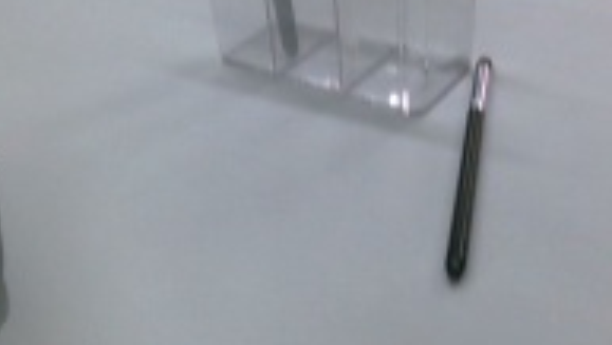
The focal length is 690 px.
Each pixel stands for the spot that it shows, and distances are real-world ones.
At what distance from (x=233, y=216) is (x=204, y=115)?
0.081 m

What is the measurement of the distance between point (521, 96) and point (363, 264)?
132 mm

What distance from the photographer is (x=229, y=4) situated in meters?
0.351

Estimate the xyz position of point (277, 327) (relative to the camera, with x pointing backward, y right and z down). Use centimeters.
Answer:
(-22.9, -1.0, 5.1)

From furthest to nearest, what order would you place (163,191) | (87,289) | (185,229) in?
(163,191)
(185,229)
(87,289)

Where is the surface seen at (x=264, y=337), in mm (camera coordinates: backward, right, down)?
(-226, -14, 54)

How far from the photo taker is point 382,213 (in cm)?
27.0

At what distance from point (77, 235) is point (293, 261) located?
0.295ft

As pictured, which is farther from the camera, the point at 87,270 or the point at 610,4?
the point at 610,4

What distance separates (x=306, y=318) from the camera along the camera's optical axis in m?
0.231

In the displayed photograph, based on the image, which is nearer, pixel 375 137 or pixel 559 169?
pixel 559 169

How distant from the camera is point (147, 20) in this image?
0.439m

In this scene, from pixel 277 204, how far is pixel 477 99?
0.352 ft

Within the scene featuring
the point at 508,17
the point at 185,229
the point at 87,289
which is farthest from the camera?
the point at 508,17

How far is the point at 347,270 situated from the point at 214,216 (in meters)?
0.062

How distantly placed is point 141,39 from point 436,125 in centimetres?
20.0

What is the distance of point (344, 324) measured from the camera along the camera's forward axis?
22.8cm

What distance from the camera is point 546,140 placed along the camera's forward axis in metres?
0.298

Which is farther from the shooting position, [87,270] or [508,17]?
[508,17]

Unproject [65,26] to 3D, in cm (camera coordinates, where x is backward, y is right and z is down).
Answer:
(-44.2, -15.9, -9.6)

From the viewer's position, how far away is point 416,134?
1.015 feet

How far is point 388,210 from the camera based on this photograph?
0.889 feet

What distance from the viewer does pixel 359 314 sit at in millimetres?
231
